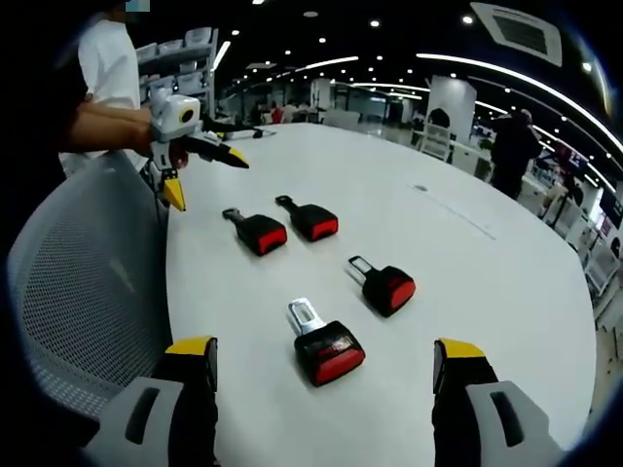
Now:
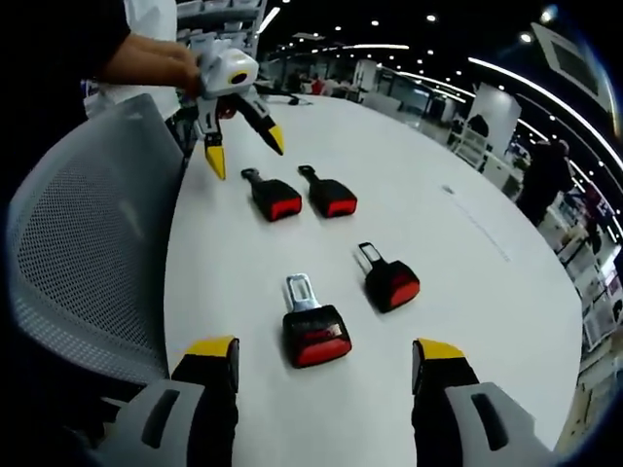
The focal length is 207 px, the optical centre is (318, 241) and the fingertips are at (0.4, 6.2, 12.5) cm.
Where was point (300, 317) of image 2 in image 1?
[310, 338]
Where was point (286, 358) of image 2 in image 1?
[306, 379]
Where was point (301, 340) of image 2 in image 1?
[315, 359]
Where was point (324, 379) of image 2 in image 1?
[345, 391]
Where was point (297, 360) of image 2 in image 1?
[316, 379]
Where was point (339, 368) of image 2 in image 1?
[357, 377]
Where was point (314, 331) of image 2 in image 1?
[326, 348]
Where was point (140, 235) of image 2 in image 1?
[132, 289]
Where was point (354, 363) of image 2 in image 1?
[371, 369]
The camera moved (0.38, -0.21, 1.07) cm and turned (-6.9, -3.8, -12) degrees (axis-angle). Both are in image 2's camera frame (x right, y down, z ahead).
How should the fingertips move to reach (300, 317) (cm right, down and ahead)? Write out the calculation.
Same point in image 1: (310, 338)
Lens distortion: too large to triangulate
Depth by eye ~ 16.5 cm
Right of the camera ~ -1.5 cm
Down from the camera ~ 6.3 cm
From the fingertips = (right, down, depth) - fingertips = (-1.5, 6.3, 16.5) - (0.4, 6.2, 12.5) = (-1.9, 0.1, 4.0) cm
Between the fingers? no
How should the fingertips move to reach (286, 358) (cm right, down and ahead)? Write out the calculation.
Same point in image 1: (306, 379)
Lens distortion: too large to triangulate
Depth by eye ~ 16.2 cm
Right of the camera ~ -2.8 cm
Down from the camera ~ 10.4 cm
From the fingertips = (right, down, depth) - fingertips = (-2.8, 10.4, 16.2) - (0.4, 6.2, 12.5) = (-3.2, 4.2, 3.7) cm
Between the fingers? no
